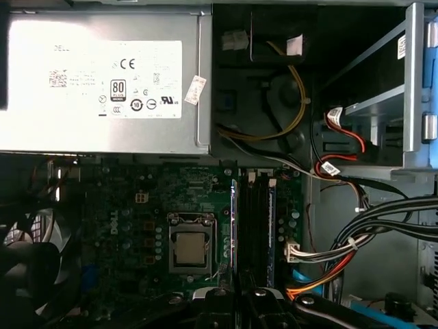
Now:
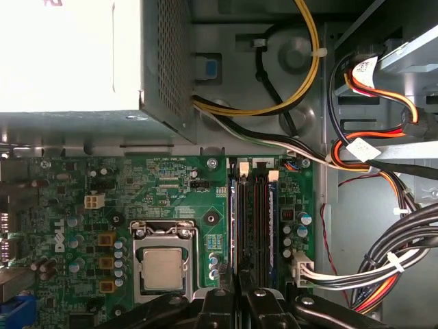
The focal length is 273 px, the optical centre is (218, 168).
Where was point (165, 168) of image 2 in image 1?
[193, 175]
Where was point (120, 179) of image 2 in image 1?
[160, 181]
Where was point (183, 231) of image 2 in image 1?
[206, 221]
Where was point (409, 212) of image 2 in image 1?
[365, 210]
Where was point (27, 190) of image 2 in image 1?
[93, 188]
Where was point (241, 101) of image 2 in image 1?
[250, 126]
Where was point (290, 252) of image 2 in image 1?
[283, 238]
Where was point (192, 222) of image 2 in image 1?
[212, 214]
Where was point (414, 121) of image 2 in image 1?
[362, 152]
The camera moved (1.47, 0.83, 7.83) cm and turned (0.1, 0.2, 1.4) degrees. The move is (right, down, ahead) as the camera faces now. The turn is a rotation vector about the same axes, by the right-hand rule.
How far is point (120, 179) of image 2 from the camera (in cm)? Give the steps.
Same point in image 1: (160, 181)
Lens distortion: small
With the camera's turn undone = (160, 181) rotated by (-0.1, -0.2, -1.4) degrees = (159, 183)
Parallax in x = 159 − 120 = 39 px
Pixels from centre = 159 − 218 = -59 px
Depth = (focal length × move right − pixels from centre × move ahead) / parallax = (273 × 1.47 − (-59) × 7.83) / 39 = (401.31 − (-461.97)) / 39 = 863.28 / 39 = 22.1 cm
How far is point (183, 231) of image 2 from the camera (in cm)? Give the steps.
Same point in image 1: (206, 221)
Lens distortion: small
With the camera's turn undone = (206, 221) rotated by (-0.1, -0.2, -1.4) degrees = (206, 222)
Parallax in x = 206 − 183 = 23 px
Pixels from centre = 206 − 218 = -12 px
Depth = (focal length × move right − pixels from centre × move ahead) / parallax = (273 × 1.47 − (-12) × 7.83) / 23 = (401.31 − (-93.96)) / 23 = 495.27 / 23 = 21.5 cm
